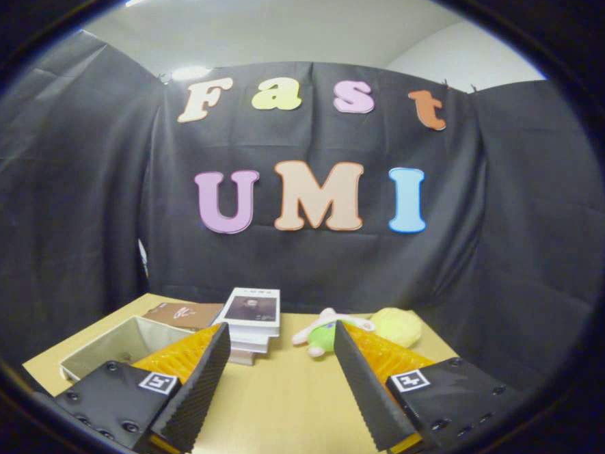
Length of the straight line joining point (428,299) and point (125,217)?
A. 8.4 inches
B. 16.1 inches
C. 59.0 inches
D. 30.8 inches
C
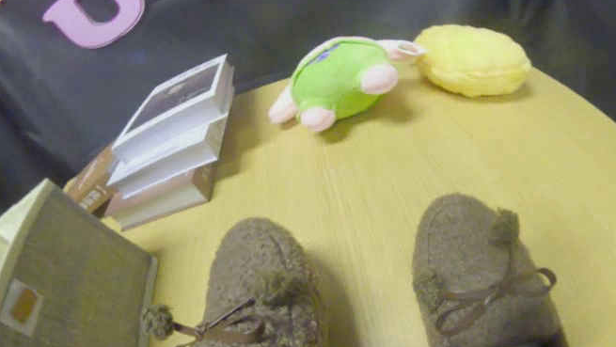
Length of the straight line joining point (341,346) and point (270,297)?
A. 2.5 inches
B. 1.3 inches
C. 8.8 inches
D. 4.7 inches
D
